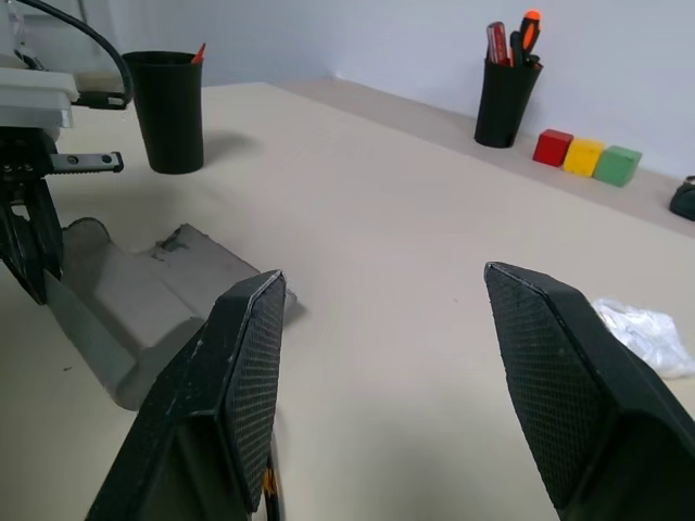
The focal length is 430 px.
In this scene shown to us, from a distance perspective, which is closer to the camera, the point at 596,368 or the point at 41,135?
the point at 596,368

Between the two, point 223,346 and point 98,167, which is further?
point 98,167

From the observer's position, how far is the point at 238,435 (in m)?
0.064

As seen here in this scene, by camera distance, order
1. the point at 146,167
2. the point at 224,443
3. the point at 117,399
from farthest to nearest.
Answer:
the point at 146,167 > the point at 117,399 > the point at 224,443

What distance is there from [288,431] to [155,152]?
35.4 centimetres

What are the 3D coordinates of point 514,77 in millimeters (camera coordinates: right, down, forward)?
(234, -254, 593)

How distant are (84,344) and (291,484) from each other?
14.5 centimetres

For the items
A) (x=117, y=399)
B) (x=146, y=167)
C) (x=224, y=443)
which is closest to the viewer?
(x=224, y=443)

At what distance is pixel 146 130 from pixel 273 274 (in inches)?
16.58

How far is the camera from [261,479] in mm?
75

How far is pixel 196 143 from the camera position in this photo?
1.560 feet

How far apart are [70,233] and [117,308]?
0.088 metres

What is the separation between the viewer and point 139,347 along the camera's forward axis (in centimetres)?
22.2

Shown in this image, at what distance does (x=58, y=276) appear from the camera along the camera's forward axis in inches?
10.06

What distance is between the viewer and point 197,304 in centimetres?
26.8

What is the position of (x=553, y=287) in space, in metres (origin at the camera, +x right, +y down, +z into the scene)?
(0.038, 0.005, 0.078)

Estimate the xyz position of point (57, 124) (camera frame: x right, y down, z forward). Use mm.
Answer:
(-154, -73, 226)

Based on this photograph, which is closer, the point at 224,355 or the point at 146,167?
the point at 224,355

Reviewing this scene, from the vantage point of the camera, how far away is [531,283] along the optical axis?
0.081 m

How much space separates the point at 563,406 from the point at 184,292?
0.252 metres

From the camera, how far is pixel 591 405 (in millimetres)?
61

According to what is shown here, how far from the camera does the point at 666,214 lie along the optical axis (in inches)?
19.73

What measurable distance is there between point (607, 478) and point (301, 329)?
23.6 centimetres
